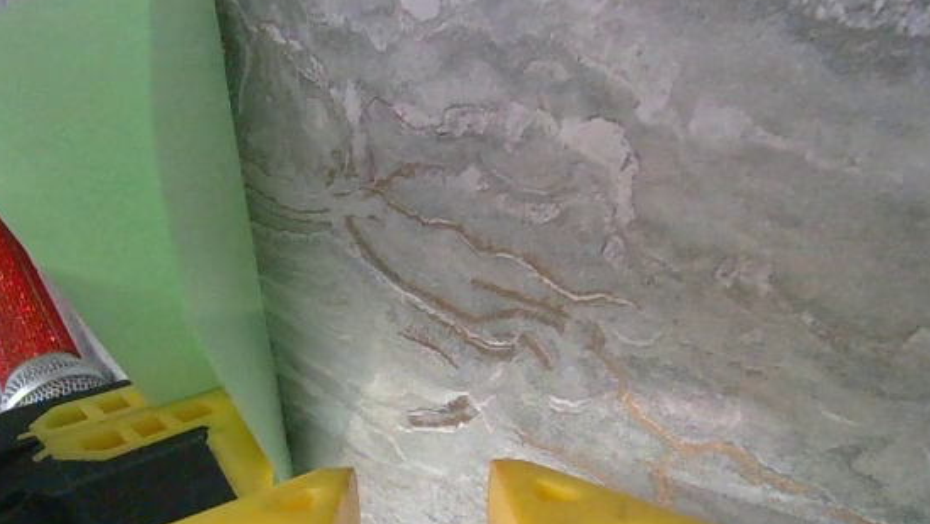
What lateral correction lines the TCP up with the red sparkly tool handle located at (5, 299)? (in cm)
left 22.2 centimetres
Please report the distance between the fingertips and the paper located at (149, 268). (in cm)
roughly 11.5 centimetres
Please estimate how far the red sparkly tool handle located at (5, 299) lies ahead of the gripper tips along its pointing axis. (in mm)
roughly 239 millimetres
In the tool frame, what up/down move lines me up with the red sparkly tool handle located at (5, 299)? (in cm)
down 10.6 centimetres
